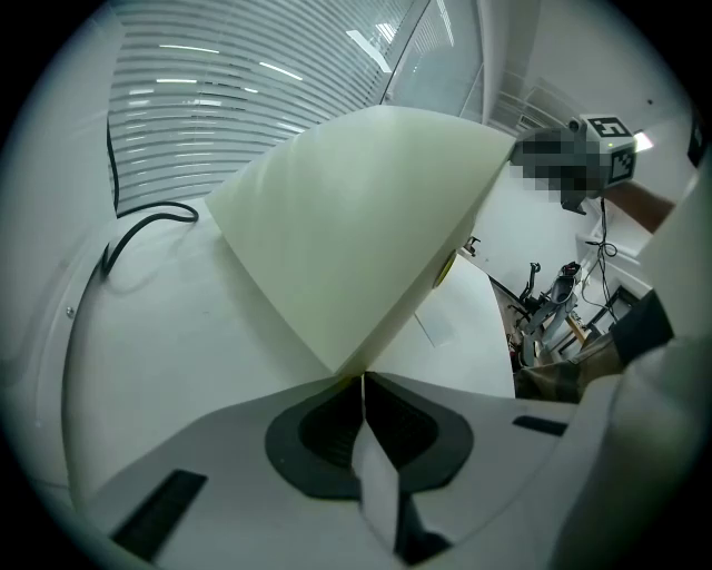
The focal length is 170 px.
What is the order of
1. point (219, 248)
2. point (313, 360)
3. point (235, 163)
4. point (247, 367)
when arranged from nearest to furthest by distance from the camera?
point (247, 367) < point (313, 360) < point (219, 248) < point (235, 163)

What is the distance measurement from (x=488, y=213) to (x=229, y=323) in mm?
4310

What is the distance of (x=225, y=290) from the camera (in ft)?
0.419

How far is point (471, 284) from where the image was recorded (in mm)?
349

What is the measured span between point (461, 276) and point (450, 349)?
260 mm

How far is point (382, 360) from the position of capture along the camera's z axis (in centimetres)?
12.9

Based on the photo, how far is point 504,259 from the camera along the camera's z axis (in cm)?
305.6

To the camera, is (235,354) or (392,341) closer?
(235,354)

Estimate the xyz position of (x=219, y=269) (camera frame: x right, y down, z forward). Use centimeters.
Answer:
(-14.2, -1.8, 14.1)

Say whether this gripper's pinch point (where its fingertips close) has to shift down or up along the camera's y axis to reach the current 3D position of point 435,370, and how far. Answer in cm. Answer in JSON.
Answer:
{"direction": "down", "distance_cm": 2.3}

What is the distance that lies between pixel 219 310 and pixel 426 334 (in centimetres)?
19.7

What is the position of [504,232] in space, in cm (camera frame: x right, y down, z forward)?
(314.7, -120.3, 285.2)

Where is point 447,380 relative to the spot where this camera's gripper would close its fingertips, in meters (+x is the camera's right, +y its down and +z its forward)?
(0.074, 0.032, 0.023)

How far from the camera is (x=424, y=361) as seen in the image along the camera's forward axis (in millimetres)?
142

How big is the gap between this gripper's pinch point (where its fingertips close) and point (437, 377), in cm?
7.1

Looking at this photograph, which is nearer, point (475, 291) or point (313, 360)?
point (313, 360)

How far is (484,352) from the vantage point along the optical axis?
0.180m

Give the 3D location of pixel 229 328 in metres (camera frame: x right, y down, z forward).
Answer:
(-0.097, 0.031, 0.105)

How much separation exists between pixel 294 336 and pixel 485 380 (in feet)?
0.659

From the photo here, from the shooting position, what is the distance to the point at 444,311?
21.9 cm

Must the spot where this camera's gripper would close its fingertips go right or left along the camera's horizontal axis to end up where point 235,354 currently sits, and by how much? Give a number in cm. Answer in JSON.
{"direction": "left", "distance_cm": 9.2}

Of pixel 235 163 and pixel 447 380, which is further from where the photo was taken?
pixel 235 163

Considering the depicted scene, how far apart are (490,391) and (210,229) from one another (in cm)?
40.0

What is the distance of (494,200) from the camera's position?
107.15 inches

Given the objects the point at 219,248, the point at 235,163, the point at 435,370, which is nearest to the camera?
the point at 435,370

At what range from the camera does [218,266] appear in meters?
0.144

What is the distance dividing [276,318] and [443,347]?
0.167 metres
